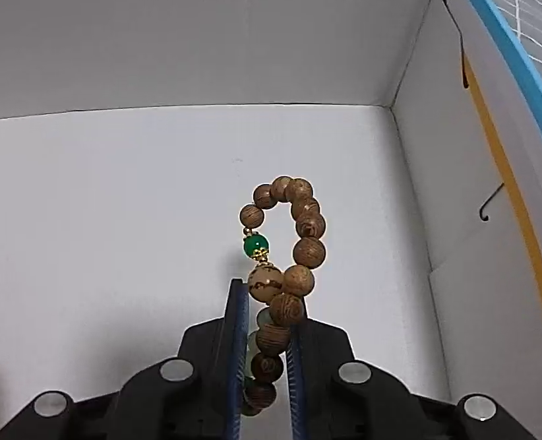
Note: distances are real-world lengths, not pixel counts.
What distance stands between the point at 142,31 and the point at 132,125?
6.3 cm

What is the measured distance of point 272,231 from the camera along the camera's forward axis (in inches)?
8.16

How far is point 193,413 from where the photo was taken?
0.069 meters

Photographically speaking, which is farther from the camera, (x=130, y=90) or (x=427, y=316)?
(x=130, y=90)

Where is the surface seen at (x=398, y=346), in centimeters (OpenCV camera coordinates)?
(6.1, 6.2, 18.3)

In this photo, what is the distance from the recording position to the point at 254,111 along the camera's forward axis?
0.791 ft

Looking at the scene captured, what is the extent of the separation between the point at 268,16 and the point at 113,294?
6.26 inches

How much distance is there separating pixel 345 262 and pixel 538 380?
113 millimetres

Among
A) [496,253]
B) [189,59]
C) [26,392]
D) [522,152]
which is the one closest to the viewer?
[522,152]

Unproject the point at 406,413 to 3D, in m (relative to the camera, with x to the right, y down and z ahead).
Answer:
(0.024, 0.035, 0.064)

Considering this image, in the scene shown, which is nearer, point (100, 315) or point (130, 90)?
point (100, 315)

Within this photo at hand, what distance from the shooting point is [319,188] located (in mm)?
219

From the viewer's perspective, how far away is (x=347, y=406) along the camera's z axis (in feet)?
0.236

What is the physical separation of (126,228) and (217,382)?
0.479 feet

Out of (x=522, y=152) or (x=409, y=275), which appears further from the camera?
(x=409, y=275)

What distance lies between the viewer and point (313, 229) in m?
0.105

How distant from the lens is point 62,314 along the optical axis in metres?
0.182

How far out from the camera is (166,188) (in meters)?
0.215

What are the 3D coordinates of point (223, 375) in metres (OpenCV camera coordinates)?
(-0.010, 0.031, 0.078)

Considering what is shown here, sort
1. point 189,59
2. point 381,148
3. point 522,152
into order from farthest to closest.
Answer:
point 381,148
point 189,59
point 522,152

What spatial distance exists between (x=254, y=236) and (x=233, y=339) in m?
0.048

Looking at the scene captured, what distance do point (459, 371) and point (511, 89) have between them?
124 millimetres

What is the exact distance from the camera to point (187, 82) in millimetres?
224
